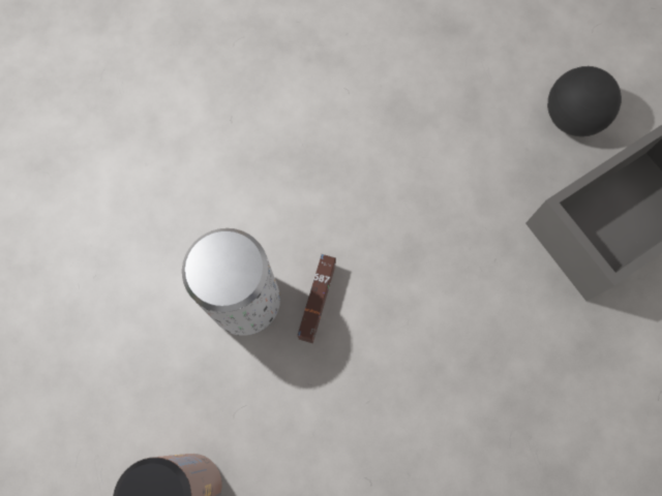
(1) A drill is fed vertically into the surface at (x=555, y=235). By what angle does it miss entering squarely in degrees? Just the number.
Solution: 90
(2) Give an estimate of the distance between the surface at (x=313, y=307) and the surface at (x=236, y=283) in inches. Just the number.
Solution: 4.3
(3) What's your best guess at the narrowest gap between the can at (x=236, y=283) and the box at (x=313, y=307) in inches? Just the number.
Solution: 1.0
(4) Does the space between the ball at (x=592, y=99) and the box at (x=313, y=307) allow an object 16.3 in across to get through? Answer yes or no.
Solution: No
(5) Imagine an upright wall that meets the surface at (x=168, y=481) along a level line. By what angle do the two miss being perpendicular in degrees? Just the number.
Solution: 0
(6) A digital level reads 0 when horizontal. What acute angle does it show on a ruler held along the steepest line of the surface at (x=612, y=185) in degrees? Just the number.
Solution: 0
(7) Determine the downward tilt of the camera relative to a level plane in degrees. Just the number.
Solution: 74
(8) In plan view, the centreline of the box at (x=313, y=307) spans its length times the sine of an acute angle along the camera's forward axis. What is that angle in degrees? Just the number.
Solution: 74
